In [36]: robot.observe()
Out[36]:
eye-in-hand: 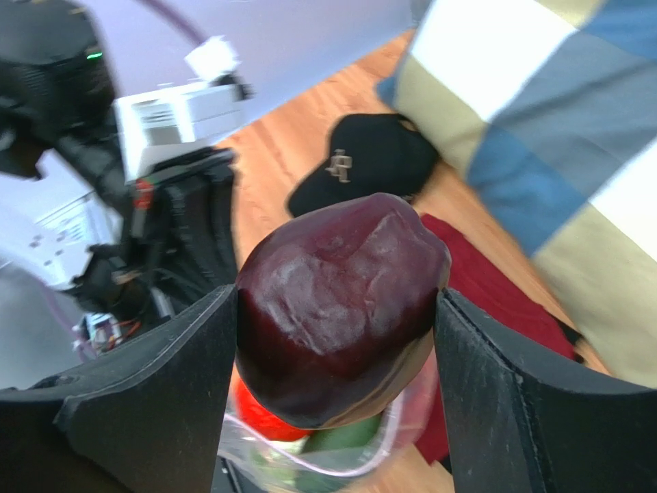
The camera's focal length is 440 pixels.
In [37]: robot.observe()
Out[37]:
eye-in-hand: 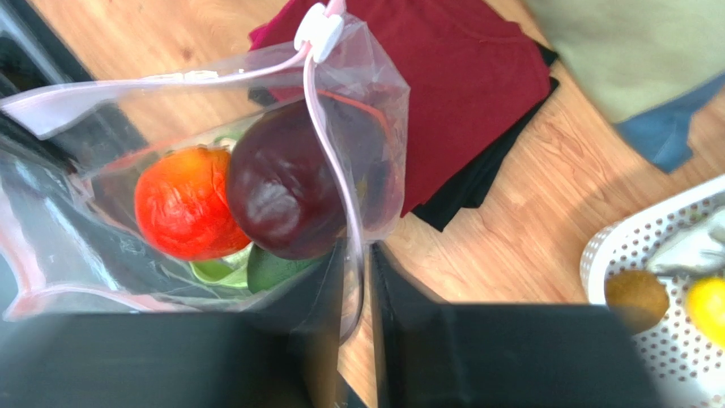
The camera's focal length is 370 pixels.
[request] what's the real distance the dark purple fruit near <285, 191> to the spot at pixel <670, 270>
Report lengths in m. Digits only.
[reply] 0.405
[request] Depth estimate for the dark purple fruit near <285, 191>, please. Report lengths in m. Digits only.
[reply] 0.155
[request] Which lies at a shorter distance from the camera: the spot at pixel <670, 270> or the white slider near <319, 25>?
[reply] white slider near <319, 25>
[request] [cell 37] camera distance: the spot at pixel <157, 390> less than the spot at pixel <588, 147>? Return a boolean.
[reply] True
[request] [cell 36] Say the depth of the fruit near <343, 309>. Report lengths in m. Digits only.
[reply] 0.128
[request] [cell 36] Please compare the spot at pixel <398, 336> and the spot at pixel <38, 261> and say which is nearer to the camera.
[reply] spot at pixel <398, 336>
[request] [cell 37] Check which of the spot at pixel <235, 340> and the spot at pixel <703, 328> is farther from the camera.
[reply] spot at pixel <703, 328>
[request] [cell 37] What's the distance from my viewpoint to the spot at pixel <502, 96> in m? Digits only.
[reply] 0.367
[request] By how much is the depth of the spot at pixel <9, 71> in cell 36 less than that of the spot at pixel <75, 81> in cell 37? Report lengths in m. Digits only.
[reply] 0.245
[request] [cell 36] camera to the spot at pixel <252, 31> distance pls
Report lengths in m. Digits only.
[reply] 0.794
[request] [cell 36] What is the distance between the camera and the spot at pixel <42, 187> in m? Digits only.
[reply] 0.843
